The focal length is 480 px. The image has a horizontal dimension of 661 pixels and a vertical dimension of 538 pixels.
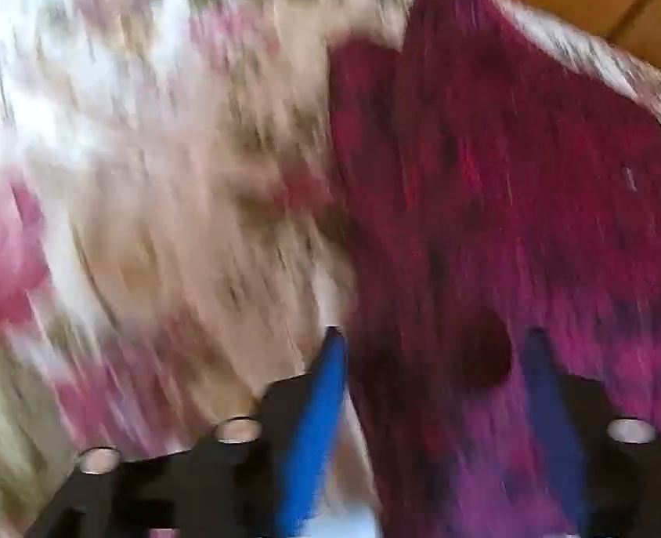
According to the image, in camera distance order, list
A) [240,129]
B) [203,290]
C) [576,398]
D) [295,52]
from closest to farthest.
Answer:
[576,398], [203,290], [240,129], [295,52]

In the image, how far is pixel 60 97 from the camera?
0.689 ft

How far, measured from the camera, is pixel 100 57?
0.232 m

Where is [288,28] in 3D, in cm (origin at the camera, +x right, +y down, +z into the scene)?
(-3.4, -15.7, 29.7)

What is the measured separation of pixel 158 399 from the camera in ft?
0.523

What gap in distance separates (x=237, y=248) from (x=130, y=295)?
5.0 centimetres

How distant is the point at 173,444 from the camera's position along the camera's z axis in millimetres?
153

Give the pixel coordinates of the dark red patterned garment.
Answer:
[563, 247]

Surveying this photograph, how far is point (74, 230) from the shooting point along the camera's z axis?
0.180 metres

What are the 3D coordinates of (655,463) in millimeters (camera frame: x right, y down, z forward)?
(50, 33, 61)

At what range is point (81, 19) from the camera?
24.2 cm

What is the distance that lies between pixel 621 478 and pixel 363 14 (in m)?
0.348

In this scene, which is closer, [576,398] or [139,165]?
[576,398]

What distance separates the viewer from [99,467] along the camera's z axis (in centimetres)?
7.6

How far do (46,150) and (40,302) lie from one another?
76 millimetres

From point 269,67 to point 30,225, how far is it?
0.545ft

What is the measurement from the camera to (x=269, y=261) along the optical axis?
0.670 feet

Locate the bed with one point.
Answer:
(45, 137)

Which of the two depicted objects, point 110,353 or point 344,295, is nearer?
point 110,353
